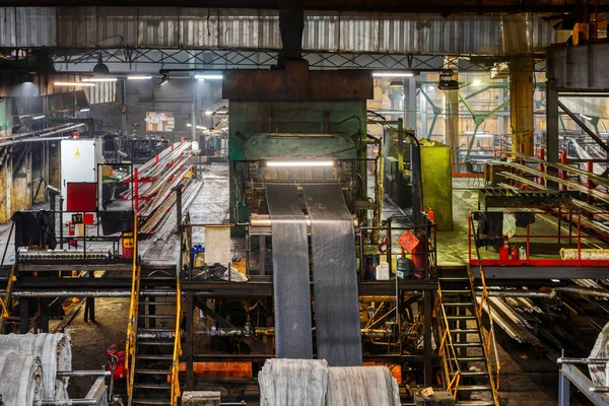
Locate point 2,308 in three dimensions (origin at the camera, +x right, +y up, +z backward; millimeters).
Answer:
(-6435, -2239, -18234)

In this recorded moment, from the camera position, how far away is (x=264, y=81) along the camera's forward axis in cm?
2195

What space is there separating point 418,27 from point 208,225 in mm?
13029

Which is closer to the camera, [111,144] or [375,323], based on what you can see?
[375,323]

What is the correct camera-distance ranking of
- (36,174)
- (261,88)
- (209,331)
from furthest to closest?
1. (36,174)
2. (261,88)
3. (209,331)

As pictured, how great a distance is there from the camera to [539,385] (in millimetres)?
19500

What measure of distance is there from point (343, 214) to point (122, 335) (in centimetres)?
923

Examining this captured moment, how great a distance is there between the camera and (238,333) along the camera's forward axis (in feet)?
58.2

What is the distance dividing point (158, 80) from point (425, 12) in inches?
1203

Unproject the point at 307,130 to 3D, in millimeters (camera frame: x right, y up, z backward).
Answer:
(65, 1859, -21922)

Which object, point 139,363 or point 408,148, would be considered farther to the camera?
point 408,148

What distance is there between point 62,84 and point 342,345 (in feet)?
70.1

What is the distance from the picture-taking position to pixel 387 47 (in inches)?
1059

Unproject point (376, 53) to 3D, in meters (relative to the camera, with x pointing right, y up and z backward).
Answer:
(2.24, 4.68, -26.73)

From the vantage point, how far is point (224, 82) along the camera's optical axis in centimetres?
2172

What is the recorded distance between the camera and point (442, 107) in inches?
2367

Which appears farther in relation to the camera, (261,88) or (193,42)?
(193,42)

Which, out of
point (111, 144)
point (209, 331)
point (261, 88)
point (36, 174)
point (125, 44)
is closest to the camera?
point (209, 331)

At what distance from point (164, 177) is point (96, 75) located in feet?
15.5

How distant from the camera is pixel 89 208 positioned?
20.2 meters

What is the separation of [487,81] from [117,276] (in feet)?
124

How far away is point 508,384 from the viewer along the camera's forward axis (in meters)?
19.5

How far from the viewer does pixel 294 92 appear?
2206 cm
